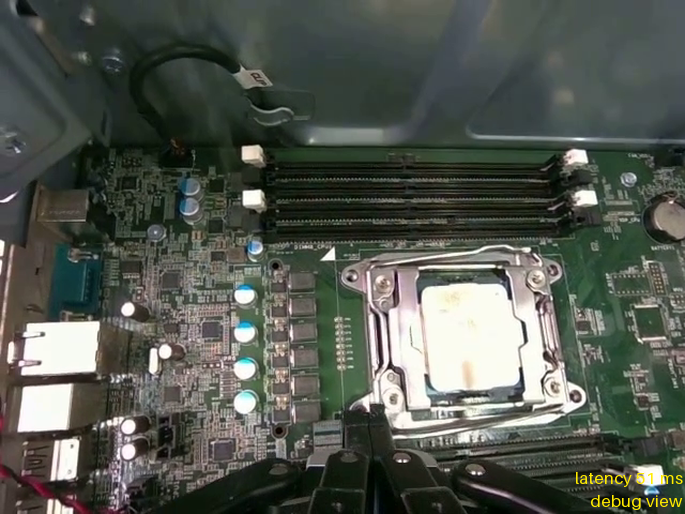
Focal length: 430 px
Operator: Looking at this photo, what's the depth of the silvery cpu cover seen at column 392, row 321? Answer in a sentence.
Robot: Measured from the camera, the silvery cpu cover seen at column 392, row 321 is 17.6 cm away.
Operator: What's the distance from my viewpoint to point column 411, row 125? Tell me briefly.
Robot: The scene depth at point column 411, row 125 is 19.2 cm.
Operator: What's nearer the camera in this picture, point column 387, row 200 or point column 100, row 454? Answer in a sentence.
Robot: For point column 387, row 200 versus point column 100, row 454, closer to the camera is point column 100, row 454.
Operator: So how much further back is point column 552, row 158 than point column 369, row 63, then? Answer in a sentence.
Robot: Along the optical axis, point column 552, row 158 is offset behind point column 369, row 63 by 4.7 cm.
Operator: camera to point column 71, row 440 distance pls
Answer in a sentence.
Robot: Looking through the camera, point column 71, row 440 is about 14.1 cm away.
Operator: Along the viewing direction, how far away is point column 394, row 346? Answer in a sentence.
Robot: Point column 394, row 346 has a depth from the camera of 17.3 cm.
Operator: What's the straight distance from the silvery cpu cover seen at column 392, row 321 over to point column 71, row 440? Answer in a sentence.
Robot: From the silvery cpu cover seen at column 392, row 321 to point column 71, row 440 it is 12.2 cm.
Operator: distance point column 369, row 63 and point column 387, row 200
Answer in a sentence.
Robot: The actual distance between point column 369, row 63 and point column 387, row 200 is close to 6.1 cm.
